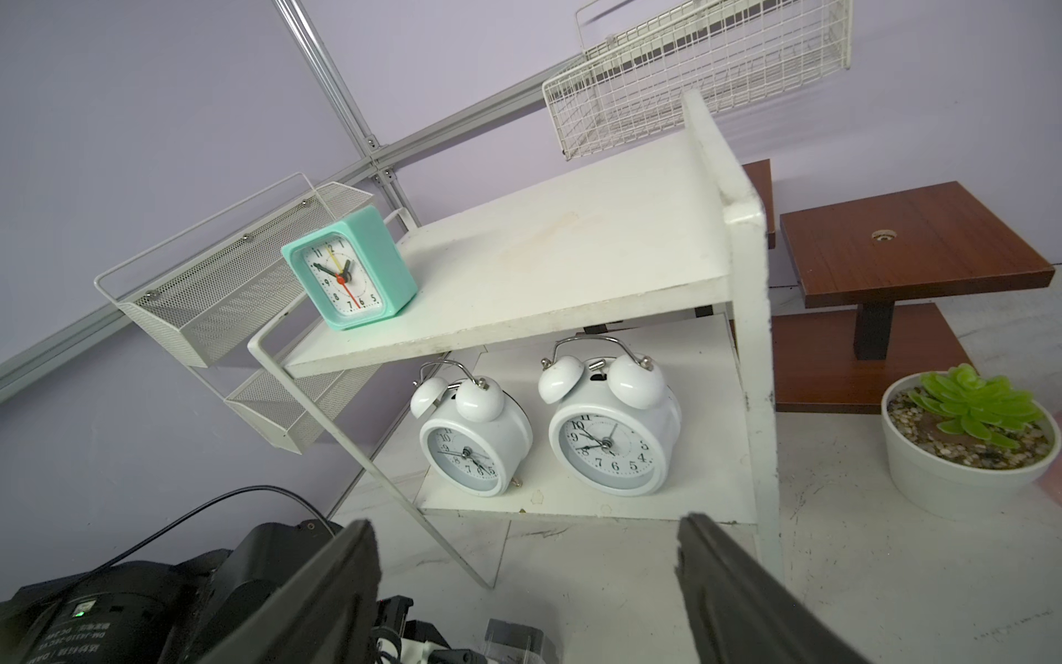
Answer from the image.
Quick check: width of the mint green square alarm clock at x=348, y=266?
7 centimetres

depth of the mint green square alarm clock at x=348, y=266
23 centimetres

